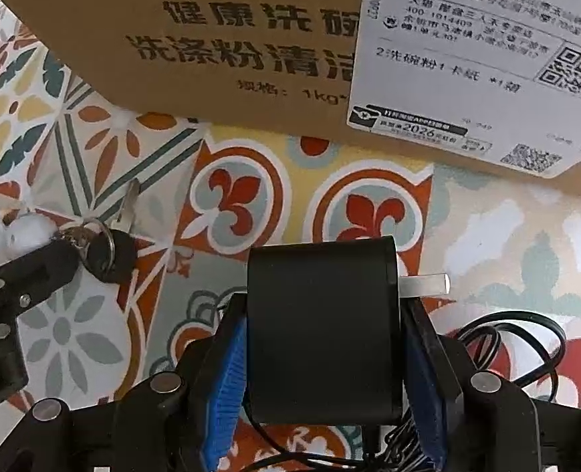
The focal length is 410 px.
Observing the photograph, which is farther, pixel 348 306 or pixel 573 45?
pixel 348 306

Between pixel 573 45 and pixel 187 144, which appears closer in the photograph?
pixel 573 45

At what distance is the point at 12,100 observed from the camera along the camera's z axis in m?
0.196

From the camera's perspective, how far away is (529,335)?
0.408ft

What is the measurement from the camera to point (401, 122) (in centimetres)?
11.9

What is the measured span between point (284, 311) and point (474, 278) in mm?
71

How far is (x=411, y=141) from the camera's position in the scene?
0.130m

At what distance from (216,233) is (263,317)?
57 mm

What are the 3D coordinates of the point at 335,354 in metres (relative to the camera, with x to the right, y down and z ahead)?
(0.011, 0.029, 0.098)

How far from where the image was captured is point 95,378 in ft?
0.493

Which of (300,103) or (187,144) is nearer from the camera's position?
(300,103)

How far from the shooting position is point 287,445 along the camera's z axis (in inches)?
5.20

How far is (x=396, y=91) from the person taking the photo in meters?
0.103

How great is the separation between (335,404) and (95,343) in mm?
108

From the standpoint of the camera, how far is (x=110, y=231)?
0.155 metres

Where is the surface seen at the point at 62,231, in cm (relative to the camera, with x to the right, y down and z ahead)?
(-10.4, 0.0, 16.7)

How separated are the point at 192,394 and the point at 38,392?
132 millimetres

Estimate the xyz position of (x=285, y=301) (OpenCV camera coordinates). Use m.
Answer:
(-0.001, 0.017, 0.106)

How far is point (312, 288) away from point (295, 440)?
0.064m

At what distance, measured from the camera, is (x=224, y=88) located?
12.8 centimetres

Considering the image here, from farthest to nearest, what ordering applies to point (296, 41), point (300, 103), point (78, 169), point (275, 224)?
point (78, 169) > point (275, 224) > point (300, 103) > point (296, 41)

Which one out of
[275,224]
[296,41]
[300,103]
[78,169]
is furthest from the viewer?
[78,169]

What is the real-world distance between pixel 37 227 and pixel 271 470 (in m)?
0.129
